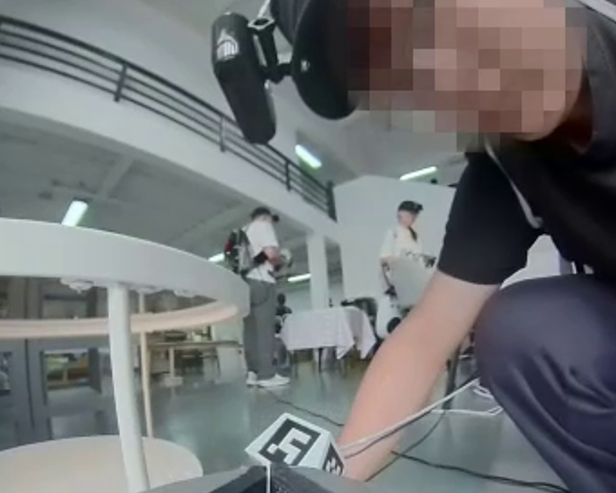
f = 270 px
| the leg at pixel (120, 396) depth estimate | 0.11 m |
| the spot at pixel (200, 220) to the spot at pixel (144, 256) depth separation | 4.28 m |
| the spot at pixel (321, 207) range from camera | 5.61 m |
